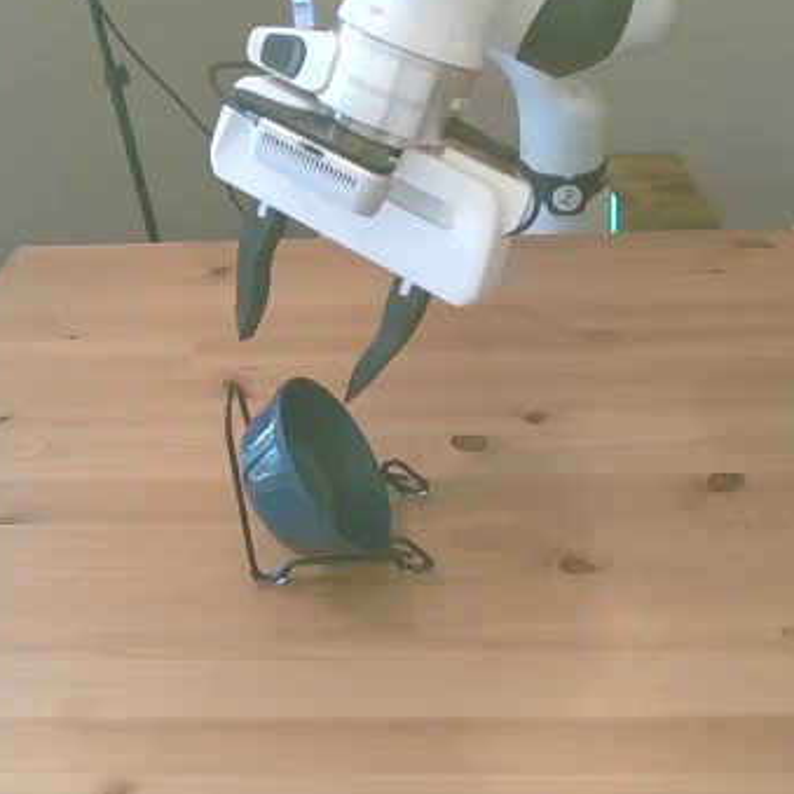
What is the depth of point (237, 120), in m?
0.569
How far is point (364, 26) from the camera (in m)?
0.493
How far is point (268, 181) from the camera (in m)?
0.570
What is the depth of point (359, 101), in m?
0.503
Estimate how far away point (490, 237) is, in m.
0.515
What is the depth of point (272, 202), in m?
0.584
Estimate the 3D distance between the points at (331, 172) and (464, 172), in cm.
8.6
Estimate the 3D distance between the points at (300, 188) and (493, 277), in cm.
13.0
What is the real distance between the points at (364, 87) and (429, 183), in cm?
6.5
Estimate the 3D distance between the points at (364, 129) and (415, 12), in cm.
7.2
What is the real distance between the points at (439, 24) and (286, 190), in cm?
14.4
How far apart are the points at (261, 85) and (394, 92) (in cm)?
9.7
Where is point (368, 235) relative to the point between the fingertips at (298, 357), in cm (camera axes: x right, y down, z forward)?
5.1, -7.6, -6.4
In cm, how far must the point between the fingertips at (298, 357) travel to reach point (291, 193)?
11.3
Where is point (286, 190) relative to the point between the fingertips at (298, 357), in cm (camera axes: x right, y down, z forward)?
-0.1, -10.5, -4.5
